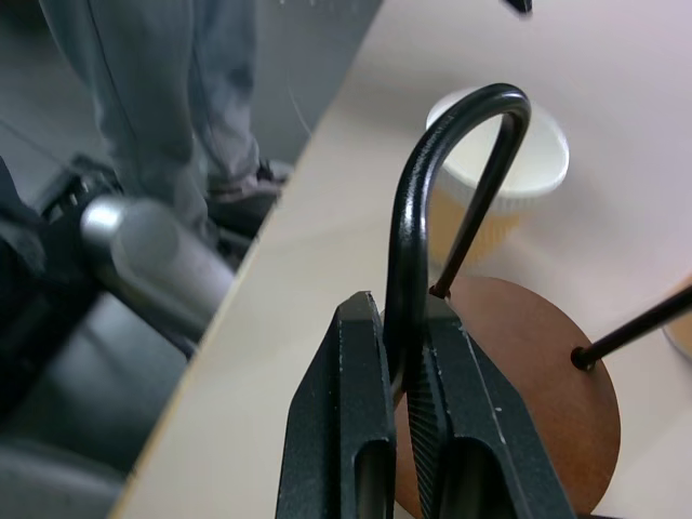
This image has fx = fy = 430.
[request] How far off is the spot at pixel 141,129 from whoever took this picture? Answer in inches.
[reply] ~27.1 in
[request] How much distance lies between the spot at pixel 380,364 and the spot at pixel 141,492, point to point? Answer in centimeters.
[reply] ~18.9 cm
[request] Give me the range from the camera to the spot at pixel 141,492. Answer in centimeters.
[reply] ~19.8 cm
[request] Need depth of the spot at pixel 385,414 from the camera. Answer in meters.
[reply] ~0.060 m
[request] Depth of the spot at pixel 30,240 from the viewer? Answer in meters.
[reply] ~0.316 m
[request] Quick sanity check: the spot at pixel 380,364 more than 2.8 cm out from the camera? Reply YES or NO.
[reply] YES
